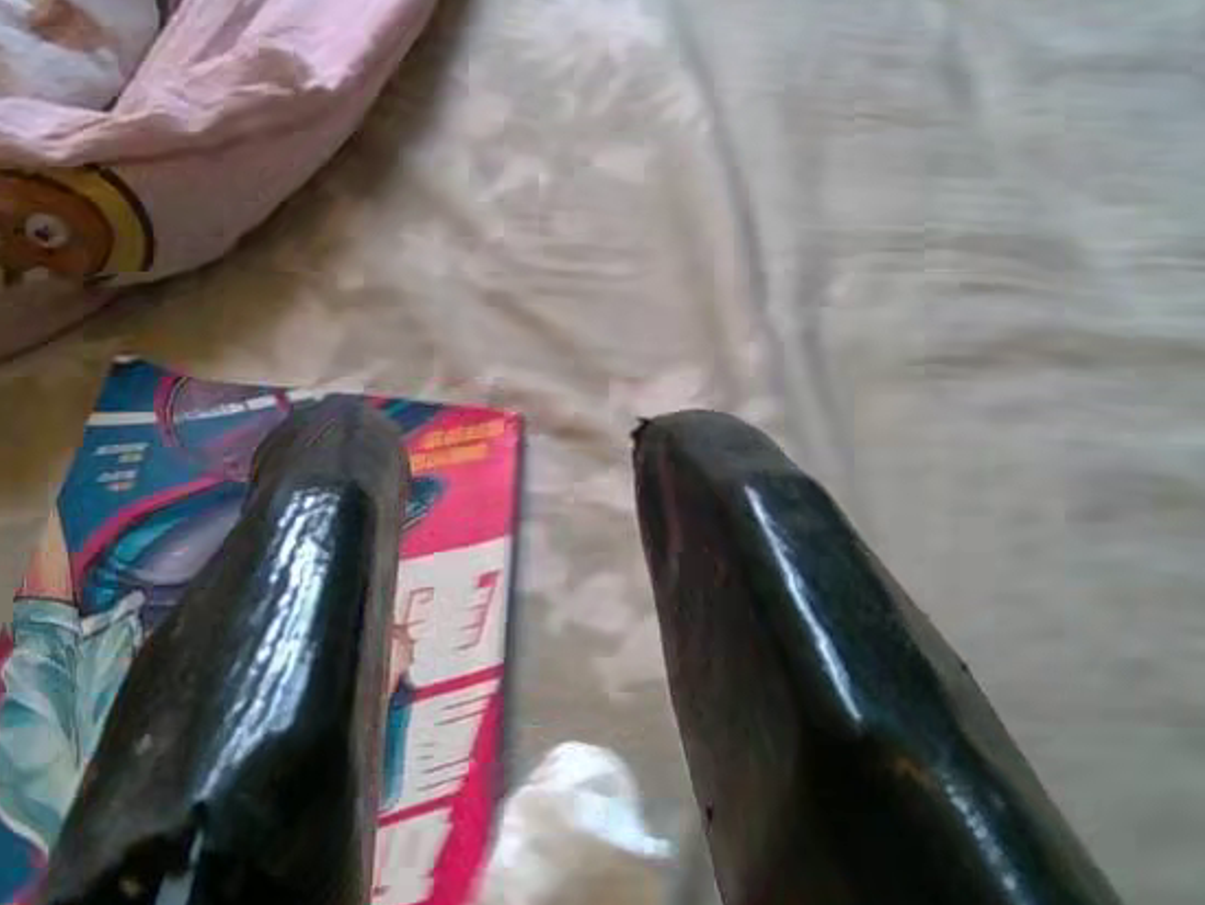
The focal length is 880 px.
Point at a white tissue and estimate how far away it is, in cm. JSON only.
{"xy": [575, 871], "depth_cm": 22.4}
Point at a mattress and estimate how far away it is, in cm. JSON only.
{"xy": [833, 165], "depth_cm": 41.4}
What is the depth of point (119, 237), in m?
0.317
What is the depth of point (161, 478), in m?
0.294
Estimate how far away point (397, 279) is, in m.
0.365
